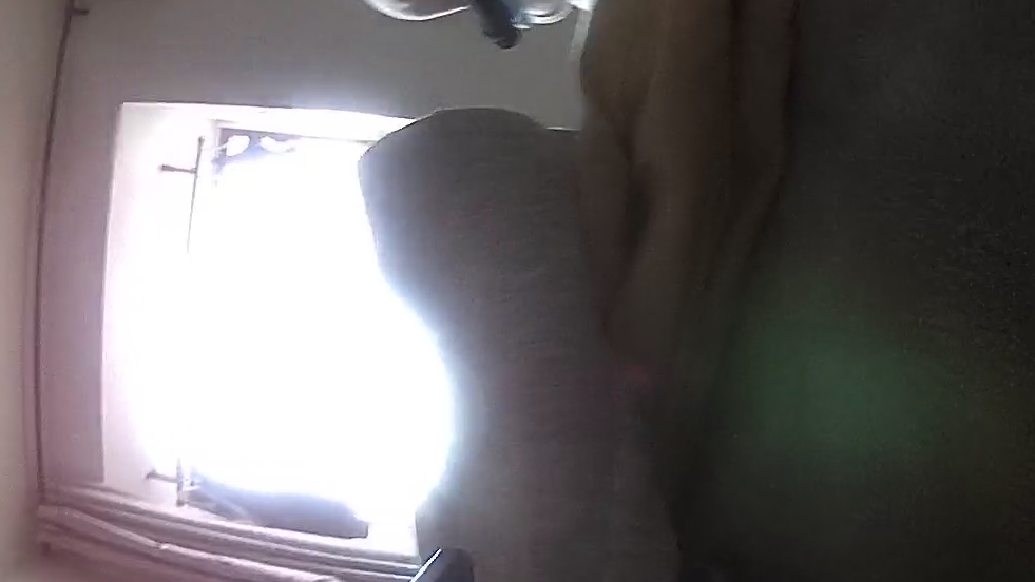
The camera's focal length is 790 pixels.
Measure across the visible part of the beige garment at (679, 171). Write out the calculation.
True size ~ 4.5 cm
Edge pixels: (579, 165), (778, 178)
Size in pixels = sqrt((778 - 579)**2 + (178 - 165)**2) = 199 px
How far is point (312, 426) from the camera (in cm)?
289.1
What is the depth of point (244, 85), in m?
2.288
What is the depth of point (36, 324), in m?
2.458
